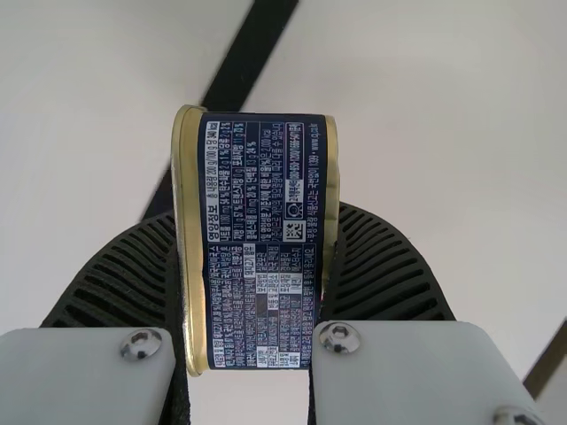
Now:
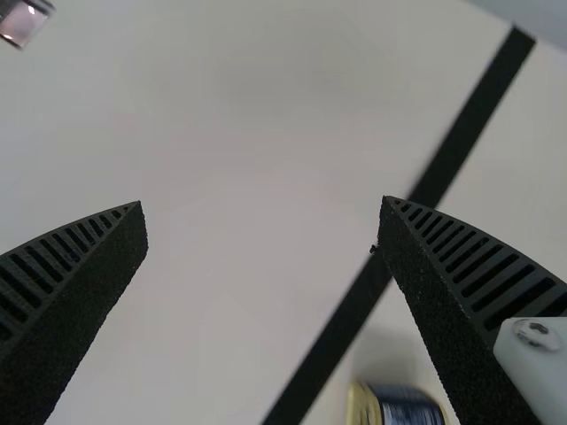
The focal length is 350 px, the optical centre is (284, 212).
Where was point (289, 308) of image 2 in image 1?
[144, 85]
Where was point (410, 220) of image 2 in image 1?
on the gripper
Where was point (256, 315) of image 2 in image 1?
[103, 97]
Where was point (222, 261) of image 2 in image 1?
[42, 26]
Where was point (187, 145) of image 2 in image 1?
out of view
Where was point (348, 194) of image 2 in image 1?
out of view
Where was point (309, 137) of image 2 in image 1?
out of view
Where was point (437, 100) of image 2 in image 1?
out of view
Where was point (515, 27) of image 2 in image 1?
out of view
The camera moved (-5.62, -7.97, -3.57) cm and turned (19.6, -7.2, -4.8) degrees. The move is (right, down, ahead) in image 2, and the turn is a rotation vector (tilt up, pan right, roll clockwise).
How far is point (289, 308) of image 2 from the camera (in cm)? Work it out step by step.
Same point in image 1: (144, 85)
Lens distortion: small
With the camera's turn undone = (144, 85) rotated by (-19.6, 7.2, 4.8) degrees = (205, 204)
Shift in y = 204 - 308 = -104 px
Pixels from centre = 204 - 212 = -8 px
Depth = (focal length × move down - pixels from centre × move ahead) / shift = (350 × (-7.97) - (-8) × (-3.57)) / (-104) = (-2789.5 - 28.56) / (-104) = -2818.06 / (-104) = 27.1 cm
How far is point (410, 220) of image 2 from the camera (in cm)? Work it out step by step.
Same point in image 1: it moves with the camera, so can't triangulate
Depth by eye ≈ 10.3 cm
